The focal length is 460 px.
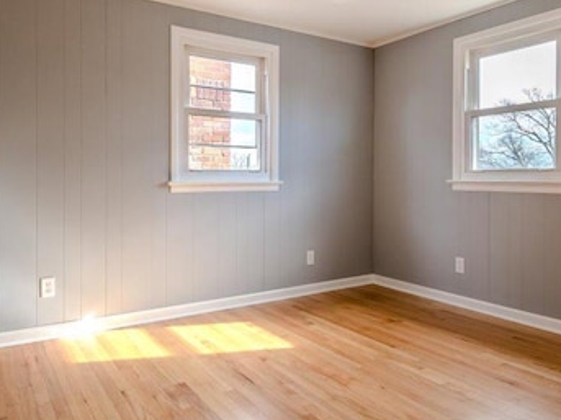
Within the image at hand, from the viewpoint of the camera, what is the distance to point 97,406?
225 cm

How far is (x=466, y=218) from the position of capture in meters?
3.82

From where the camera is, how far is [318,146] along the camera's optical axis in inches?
172

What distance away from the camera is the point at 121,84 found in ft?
11.1

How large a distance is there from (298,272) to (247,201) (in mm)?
865

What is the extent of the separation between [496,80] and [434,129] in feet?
2.18

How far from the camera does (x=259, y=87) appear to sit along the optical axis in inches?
159

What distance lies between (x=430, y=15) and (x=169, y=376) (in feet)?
11.1

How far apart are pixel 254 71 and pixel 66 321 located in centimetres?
248

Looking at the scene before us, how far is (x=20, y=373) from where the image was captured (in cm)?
263

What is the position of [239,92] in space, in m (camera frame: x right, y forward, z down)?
(-0.35, 3.95, -1.03)

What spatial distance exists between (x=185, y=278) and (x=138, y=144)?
1.12 meters

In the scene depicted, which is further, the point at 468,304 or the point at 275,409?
the point at 468,304

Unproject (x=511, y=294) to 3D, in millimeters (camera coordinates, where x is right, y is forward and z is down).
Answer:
(1786, 3514, 650)

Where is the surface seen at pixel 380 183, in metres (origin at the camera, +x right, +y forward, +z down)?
(1.03, 4.66, -0.28)

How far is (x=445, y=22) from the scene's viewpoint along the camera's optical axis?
387 centimetres

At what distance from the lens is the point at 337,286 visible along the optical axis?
4.56m

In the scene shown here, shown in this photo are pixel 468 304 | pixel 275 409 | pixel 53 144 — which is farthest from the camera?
pixel 468 304

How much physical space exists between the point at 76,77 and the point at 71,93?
0.12 m

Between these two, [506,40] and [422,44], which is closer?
[506,40]

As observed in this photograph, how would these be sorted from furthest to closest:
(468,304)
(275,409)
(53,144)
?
(468,304) → (53,144) → (275,409)

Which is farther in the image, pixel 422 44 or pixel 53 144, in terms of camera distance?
pixel 422 44

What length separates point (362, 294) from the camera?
14.2 feet
